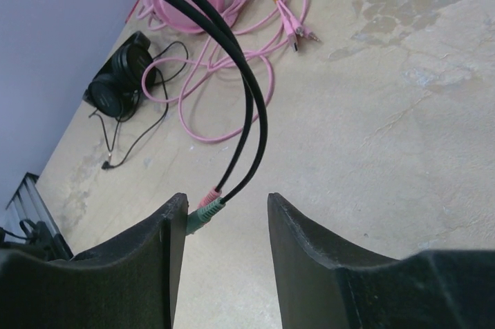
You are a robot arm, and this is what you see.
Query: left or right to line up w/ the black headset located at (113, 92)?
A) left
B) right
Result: A
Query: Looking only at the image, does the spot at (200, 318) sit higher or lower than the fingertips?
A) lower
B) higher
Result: A
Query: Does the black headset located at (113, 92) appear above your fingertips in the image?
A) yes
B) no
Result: A
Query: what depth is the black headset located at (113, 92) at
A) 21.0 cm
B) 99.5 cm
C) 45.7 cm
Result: C
